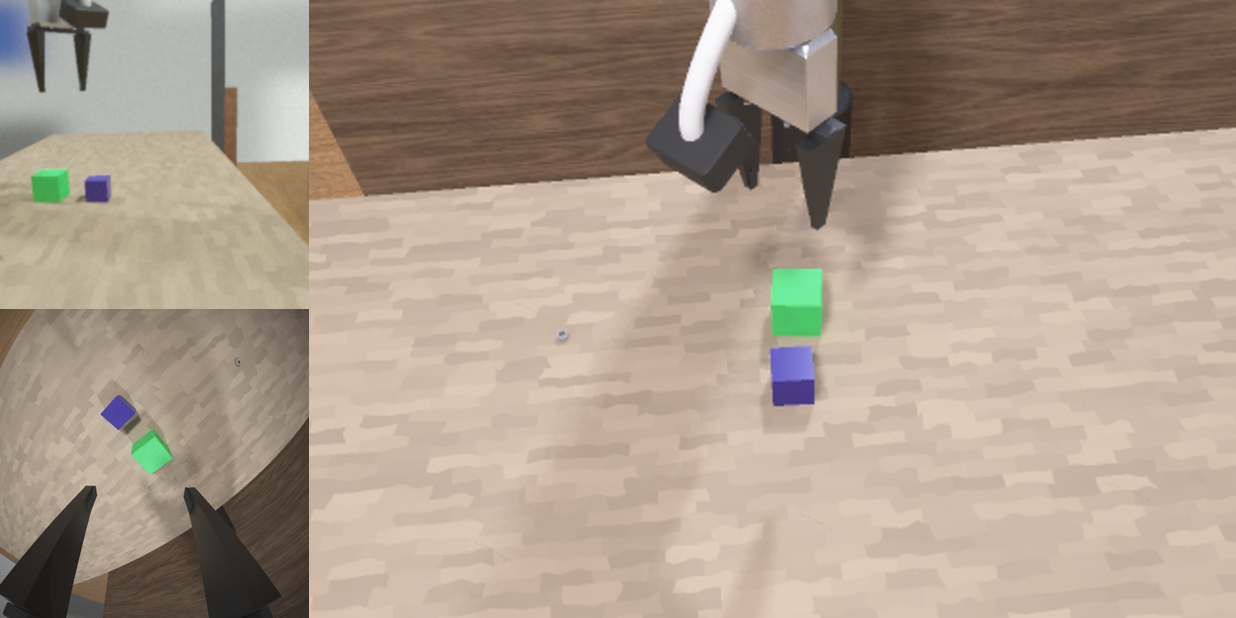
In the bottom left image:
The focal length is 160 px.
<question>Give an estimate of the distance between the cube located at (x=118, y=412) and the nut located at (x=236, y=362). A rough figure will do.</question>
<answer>Around 20 cm, point to point.</answer>
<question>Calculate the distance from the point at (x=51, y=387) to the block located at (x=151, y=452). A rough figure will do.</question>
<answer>19 cm</answer>
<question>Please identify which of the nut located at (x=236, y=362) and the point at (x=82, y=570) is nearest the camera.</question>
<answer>the nut located at (x=236, y=362)</answer>
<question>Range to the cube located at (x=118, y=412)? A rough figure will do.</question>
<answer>It's about 20 cm away.</answer>
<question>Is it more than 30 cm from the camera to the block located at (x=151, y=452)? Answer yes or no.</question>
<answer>no</answer>
